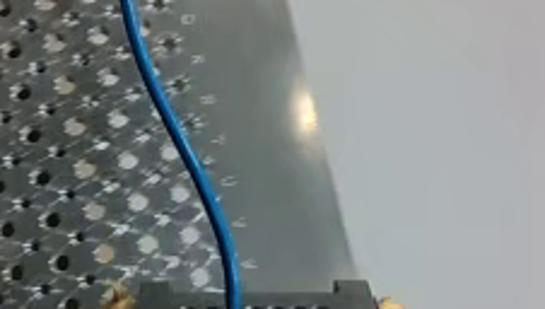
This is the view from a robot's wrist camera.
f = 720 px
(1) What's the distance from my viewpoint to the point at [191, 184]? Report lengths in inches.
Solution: About 13.1in.
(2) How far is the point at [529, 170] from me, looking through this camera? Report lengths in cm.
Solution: About 36.7cm.
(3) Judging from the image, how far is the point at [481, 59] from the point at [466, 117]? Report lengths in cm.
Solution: About 3.1cm.
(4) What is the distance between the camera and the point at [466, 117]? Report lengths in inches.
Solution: About 14.4in.
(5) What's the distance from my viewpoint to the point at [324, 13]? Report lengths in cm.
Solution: About 36.5cm.
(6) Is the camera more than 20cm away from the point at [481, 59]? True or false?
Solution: True.
